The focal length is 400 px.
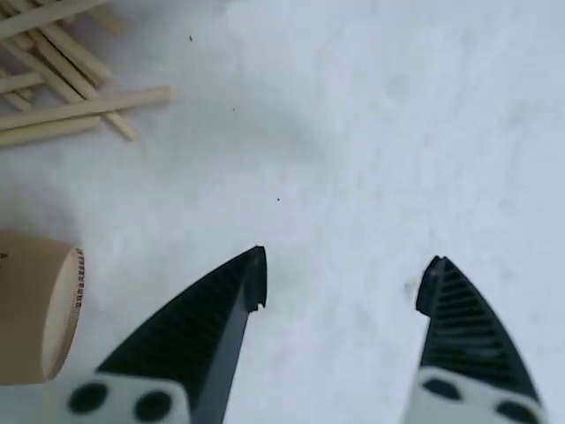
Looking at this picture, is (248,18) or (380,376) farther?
(380,376)

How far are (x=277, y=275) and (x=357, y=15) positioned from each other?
0.392ft

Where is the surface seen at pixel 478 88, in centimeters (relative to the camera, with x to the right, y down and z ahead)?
(8.2, -5.4, 17.5)

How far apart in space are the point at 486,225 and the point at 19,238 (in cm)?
19.9

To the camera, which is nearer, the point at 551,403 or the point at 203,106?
the point at 203,106

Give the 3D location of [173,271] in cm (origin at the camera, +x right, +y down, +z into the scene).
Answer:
(-5.5, 2.8, 18.8)

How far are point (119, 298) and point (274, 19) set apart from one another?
0.471ft

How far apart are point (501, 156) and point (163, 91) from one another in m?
0.15

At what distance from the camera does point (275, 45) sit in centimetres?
16.7

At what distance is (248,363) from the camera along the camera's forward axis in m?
0.20

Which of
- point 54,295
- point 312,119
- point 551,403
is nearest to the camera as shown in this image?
point 54,295

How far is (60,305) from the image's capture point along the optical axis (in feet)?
0.50

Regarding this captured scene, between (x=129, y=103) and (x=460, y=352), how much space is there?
5.94 inches

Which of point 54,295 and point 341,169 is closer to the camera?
point 54,295

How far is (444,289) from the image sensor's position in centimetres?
11.1

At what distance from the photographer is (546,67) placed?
0.571 ft

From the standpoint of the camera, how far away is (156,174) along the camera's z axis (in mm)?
177

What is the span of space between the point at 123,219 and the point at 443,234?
0.15 metres

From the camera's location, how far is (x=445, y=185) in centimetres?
18.4

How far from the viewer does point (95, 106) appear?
164 millimetres

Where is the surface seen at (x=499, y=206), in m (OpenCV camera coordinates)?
(0.098, -0.003, 0.188)

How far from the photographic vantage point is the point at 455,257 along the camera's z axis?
0.632 ft

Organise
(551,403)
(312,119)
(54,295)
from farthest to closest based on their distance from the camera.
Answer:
(551,403)
(312,119)
(54,295)
